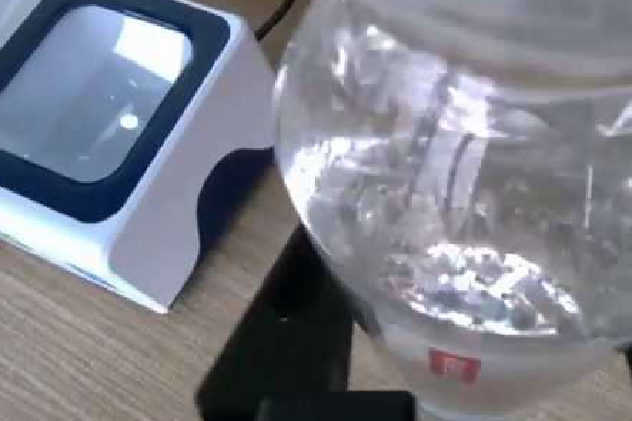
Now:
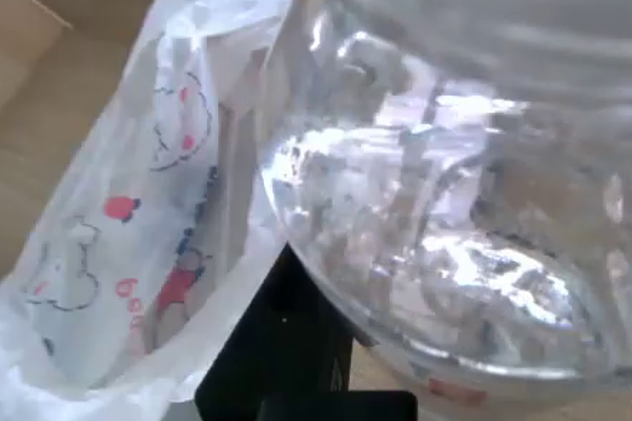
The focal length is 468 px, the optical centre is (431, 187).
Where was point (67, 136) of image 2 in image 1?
out of view
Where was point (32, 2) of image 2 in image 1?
out of view
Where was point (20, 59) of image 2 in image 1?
out of view
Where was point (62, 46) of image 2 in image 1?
out of view
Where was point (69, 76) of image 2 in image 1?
out of view
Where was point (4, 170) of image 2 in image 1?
out of view
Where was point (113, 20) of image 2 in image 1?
out of view
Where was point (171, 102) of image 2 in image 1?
out of view
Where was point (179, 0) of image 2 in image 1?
out of view
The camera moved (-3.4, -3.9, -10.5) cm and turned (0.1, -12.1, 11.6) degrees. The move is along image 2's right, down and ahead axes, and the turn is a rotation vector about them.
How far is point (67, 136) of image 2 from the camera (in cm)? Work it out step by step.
Match in image 1: out of view, so can't triangulate
Depth by eye ~ 53.4 cm
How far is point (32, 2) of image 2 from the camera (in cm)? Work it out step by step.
Match in image 1: out of view, so can't triangulate
Depth by eye ~ 62.3 cm
